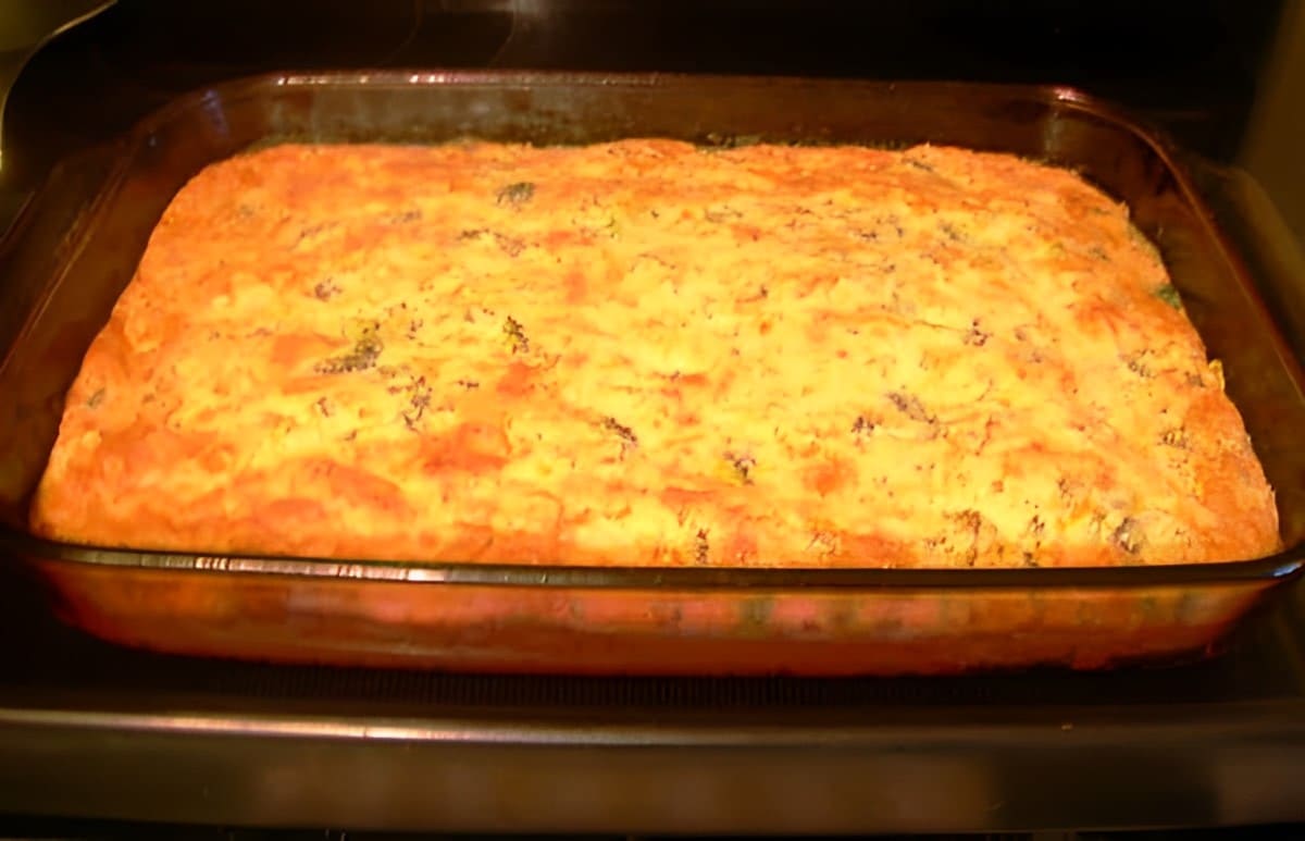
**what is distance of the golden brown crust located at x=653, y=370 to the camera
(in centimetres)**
I'd say 46 cm.

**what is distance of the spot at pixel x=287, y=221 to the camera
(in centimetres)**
I'd say 51 cm.

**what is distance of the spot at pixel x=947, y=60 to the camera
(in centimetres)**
I'd say 57 cm.

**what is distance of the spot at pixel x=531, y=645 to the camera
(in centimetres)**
I'd say 40 cm.

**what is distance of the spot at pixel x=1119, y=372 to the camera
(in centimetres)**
I'd say 47 cm.

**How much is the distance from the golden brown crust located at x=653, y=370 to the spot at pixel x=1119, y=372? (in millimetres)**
Around 131 mm, point to point.

